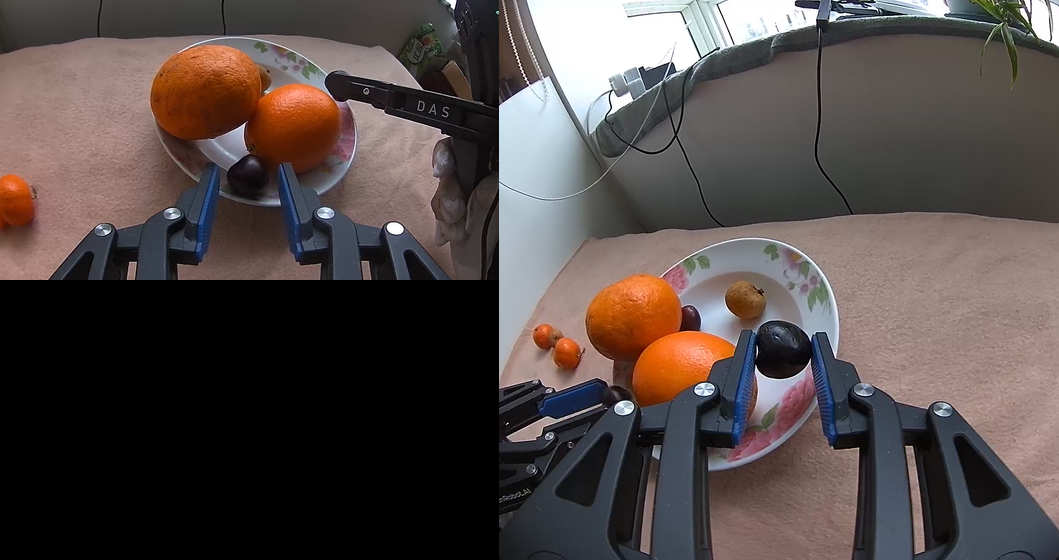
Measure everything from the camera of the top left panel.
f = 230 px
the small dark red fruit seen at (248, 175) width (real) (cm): 2.6
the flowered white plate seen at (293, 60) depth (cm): 24.7
